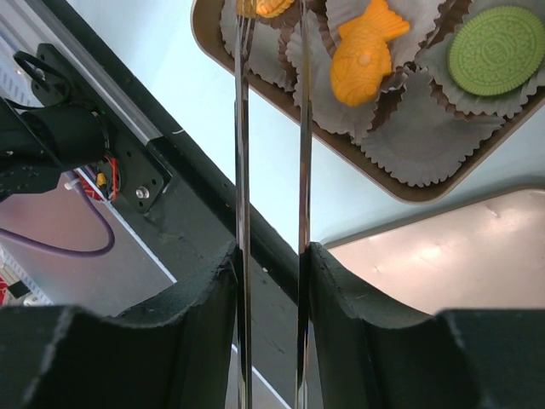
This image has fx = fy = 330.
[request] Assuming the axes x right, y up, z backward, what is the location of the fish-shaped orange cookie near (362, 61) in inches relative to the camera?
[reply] (2.0, 3.3, -7.6)
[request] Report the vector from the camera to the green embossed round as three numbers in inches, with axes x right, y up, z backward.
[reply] (4.6, 3.2, -6.8)
